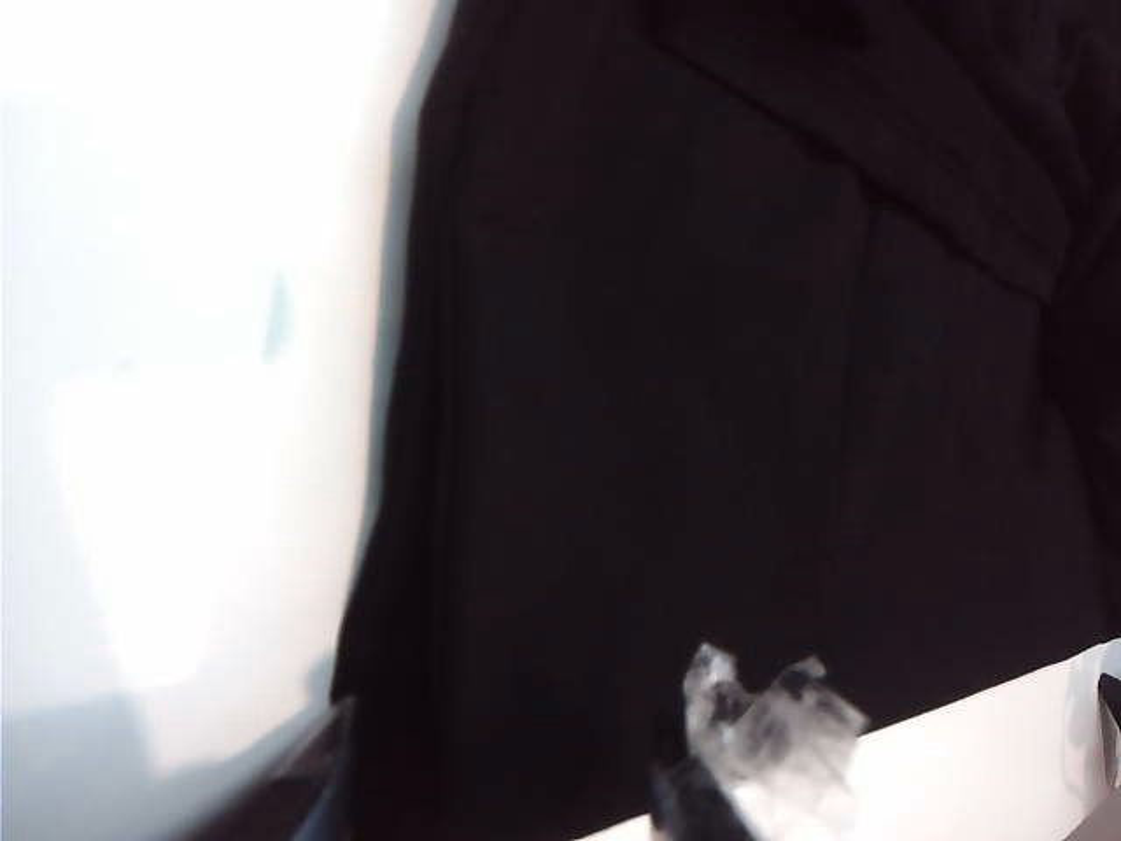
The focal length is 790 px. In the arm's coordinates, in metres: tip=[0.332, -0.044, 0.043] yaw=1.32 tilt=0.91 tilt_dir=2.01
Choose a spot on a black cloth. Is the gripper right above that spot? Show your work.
Black cloth: pixel (757, 381)
Where the gripper would land: (410, 702)
Gap right in the image ≈ 0.080 m
Gap up in the image ≈ 0.048 m
Image right, in the arm's axes = (cos(yaw), sin(yaw)) = (cos(1.32), sin(1.32)) = (0.248, 0.969)
Image up, in the arm's axes = (-sin(yaw), cos(yaw)) = (-0.969, 0.248)
Move = gap right * image right + gap up * image up = 0.080 * (0.248, 0.969) + 0.048 * (-0.969, 0.248) = (-0.027, 0.089) m
Goal = tip + move = (0.332, -0.044) + (-0.027, 0.089) = (0.305, 0.045) m
Distance to move = sqrt((-0.027)^2 + 0.089^2) = 0.093 m
Lined up (within 0.02 m)? 0.093 >= 0.02, so no
